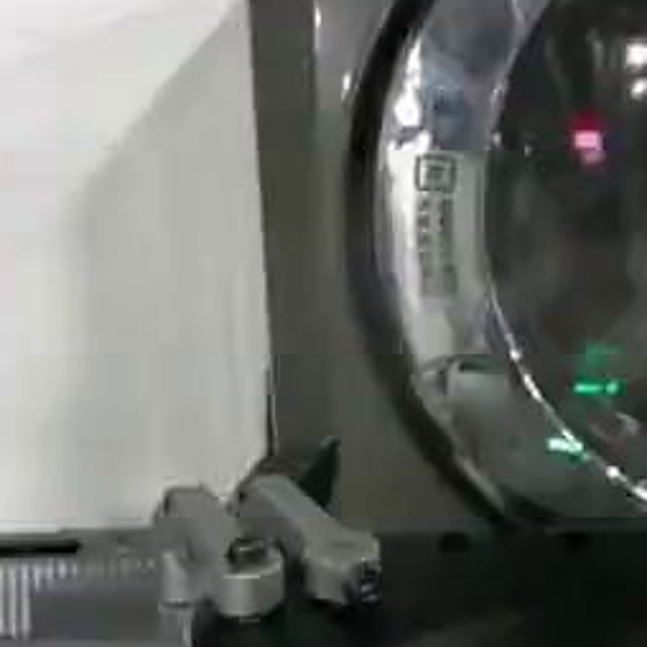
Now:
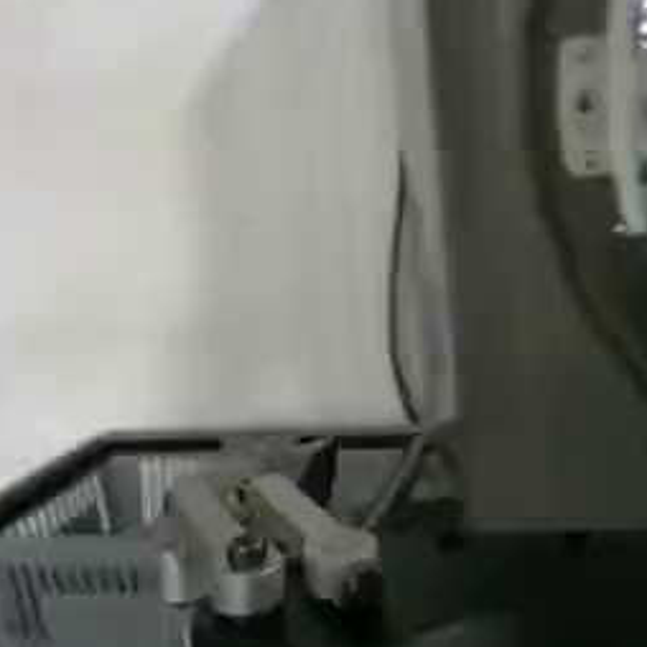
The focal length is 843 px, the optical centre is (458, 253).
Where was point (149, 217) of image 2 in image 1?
[24, 317]
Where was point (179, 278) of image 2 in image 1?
[53, 378]
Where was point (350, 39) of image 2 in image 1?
[234, 148]
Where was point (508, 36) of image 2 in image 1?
[328, 165]
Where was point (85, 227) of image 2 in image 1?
out of view
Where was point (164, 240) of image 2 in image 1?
[39, 340]
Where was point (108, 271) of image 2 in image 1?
out of view
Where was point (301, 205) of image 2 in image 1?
[181, 306]
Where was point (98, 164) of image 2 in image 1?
out of view
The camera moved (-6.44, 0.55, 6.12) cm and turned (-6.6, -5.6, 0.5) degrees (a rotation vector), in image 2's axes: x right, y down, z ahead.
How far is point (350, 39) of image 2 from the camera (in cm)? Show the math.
Same point in image 1: (234, 148)
Lens distortion: small
Without the rotation = (234, 148) rotated by (6.6, 5.6, -0.5) degrees = (315, 52)
Disparity in x = 315 - 350 = -35 px
Pixels from centre = 315 - 458 = -143 px
Depth = (focal length * move right - pixels from centre * move ahead) / disparity = (843 * (-6.44) - (-143) * 6.12) / (-35) = (-5428.92 - (-875.16)) / (-35) = -4553.76 / (-35) = 130.1 cm
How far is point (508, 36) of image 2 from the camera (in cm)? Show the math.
Same point in image 1: (328, 165)
Lens distortion: small
Without the rotation = (328, 165) rotated by (6.6, 5.6, -0.5) degrees = (409, 67)
Disparity in x = 409 - 508 = -99 px
Pixels from centre = 409 - 458 = -49 px
Depth = (focal length * move right - pixels from centre * move ahead) / disparity = (843 * (-6.44) - (-49) * 6.12) / (-99) = (-5428.92 - (-299.88)) / (-99) = -5129.04 / (-99) = 51.8 cm
